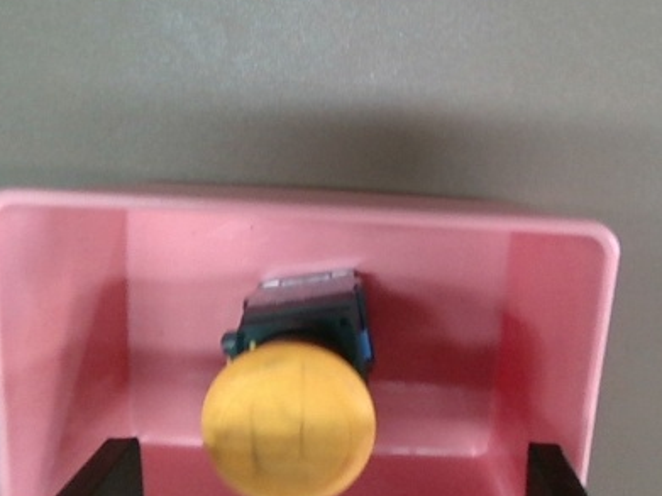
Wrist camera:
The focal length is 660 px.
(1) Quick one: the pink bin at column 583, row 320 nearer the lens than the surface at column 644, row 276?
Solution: yep
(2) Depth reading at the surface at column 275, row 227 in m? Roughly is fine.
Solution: around 0.21m
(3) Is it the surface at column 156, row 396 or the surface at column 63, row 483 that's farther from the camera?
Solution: the surface at column 156, row 396
